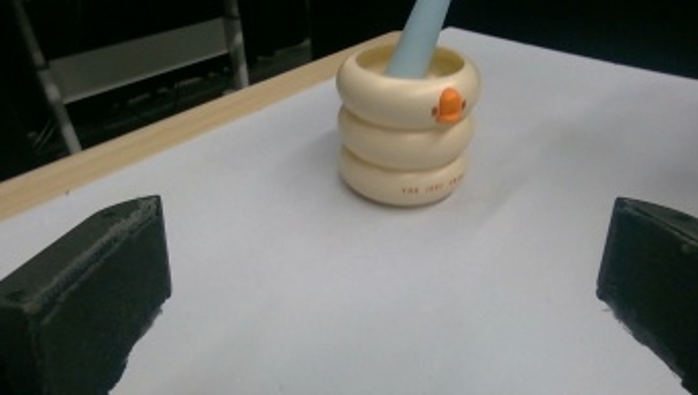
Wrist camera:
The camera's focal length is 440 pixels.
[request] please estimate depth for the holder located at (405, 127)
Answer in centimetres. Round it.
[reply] 29 cm
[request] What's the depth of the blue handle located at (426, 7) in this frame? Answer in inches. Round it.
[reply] 12 in
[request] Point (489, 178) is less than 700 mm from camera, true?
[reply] yes
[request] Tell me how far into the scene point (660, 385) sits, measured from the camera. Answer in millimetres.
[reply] 226 mm
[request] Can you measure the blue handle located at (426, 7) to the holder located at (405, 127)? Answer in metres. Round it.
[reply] 0.09 m
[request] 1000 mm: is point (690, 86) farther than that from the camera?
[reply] no
